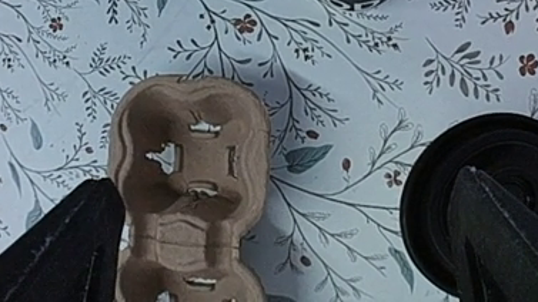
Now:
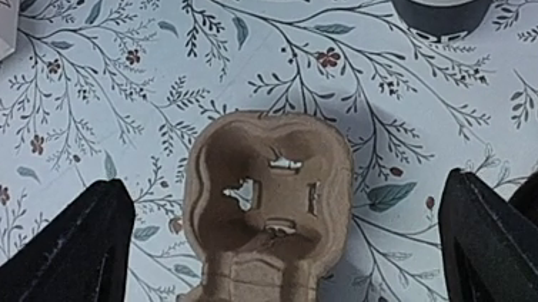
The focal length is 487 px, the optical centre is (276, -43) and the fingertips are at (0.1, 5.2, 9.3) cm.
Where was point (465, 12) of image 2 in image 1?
out of view
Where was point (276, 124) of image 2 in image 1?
[194, 88]
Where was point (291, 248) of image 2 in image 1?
[214, 209]
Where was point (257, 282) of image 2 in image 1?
[182, 242]
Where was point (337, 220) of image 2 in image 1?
[256, 180]
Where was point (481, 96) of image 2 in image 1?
[394, 62]
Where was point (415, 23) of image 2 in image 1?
out of view
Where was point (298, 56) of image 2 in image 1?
[216, 22]
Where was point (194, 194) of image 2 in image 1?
[118, 158]
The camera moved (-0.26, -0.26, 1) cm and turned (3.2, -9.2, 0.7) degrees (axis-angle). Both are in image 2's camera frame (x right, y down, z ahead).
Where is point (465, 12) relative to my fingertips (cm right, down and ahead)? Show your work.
Same point in image 1: out of view, so can't triangulate
Depth by eye ≈ 25.3 cm
Right of the camera ≈ 10.4 cm
Down from the camera ≈ 3.0 cm
Offset = (right, down, depth) - fingertips = (10.4, 3.0, 25.3) - (0.1, 5.2, 9.3) = (10.3, -2.2, 16.0) cm
Would closing now pinch that exact spot? no
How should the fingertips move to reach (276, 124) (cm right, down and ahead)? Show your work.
Same point in image 1: (194, 88)
Lens distortion: small
Without the rotation = (194, 88) rotated by (-3.2, 9.2, -0.7) degrees = (274, 116)
Parallax in y = 116 - 124 = -8 px, too small to triangulate
Depth by eye ≈ 28.1 cm
Right of the camera ≈ 0.0 cm
Down from the camera ≈ 10.1 cm
Offset = (right, down, depth) - fingertips = (0.0, 10.1, 28.1) - (0.1, 5.2, 9.3) = (-0.1, 4.9, 18.8) cm
Would closing now pinch that exact spot? no
